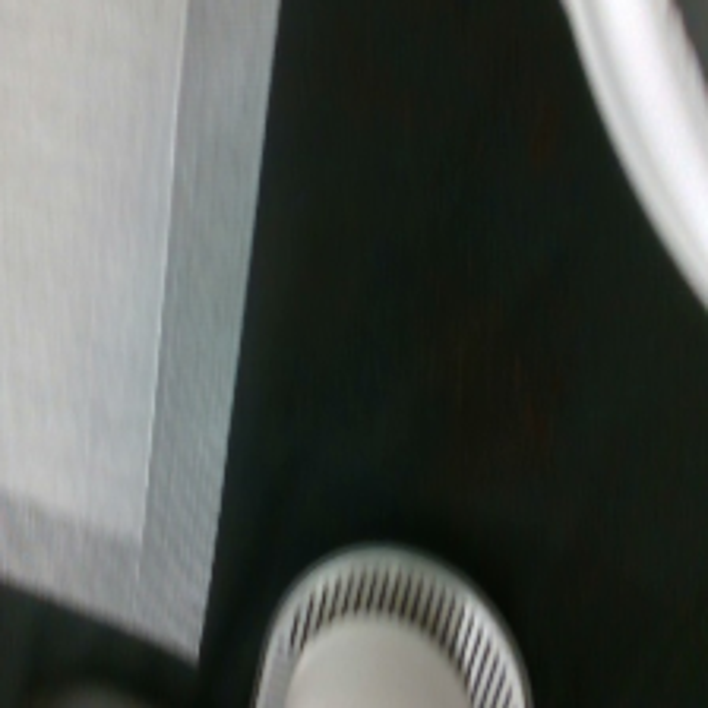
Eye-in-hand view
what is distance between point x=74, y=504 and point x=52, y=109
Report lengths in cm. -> 15.0 cm
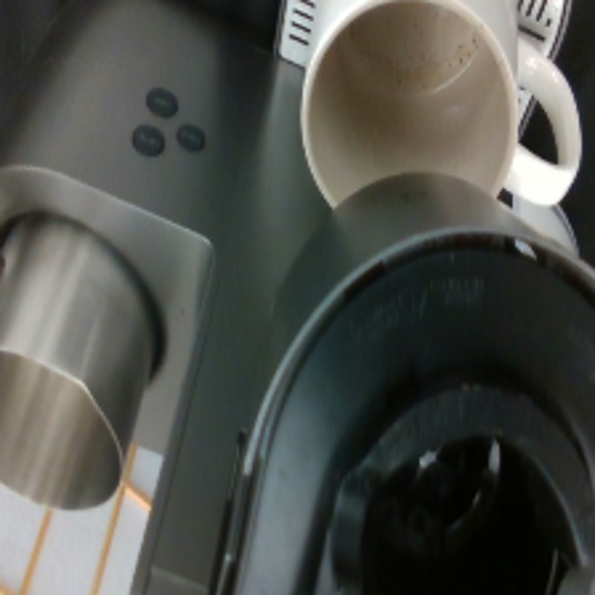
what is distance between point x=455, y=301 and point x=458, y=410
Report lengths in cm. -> 1.6 cm
